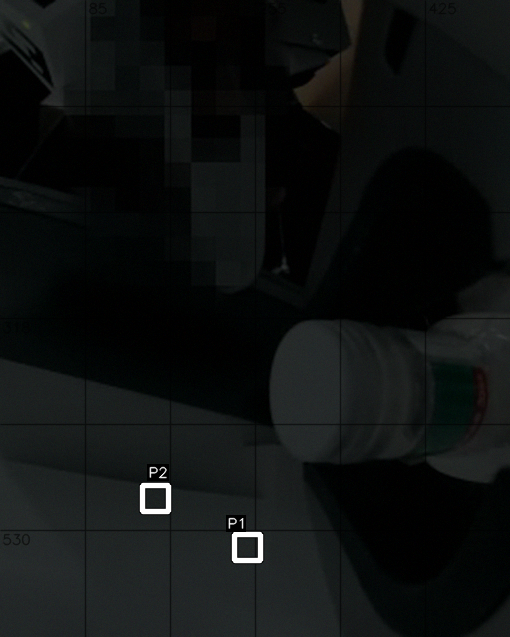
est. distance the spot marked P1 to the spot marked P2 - 195 mm
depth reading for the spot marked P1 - 450 mm
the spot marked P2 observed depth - 404 mm
